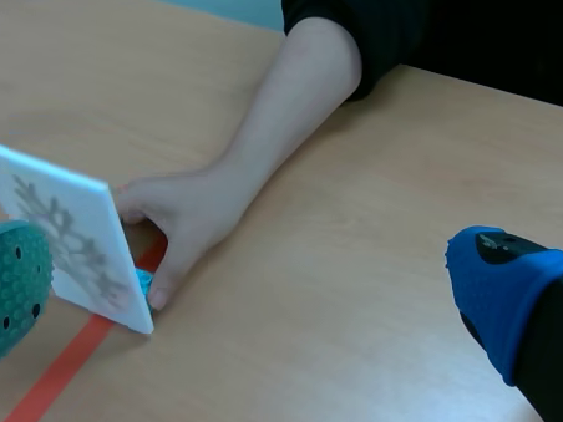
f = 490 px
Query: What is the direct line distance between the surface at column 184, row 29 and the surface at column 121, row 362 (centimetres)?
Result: approx. 47 cm
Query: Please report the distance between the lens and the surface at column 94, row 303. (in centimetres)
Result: approx. 36 cm
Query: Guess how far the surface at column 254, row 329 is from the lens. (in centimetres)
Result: approx. 37 cm
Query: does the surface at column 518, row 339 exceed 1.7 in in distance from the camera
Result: yes
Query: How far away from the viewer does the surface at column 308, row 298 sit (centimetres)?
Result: approx. 38 cm
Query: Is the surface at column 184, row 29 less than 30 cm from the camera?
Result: no
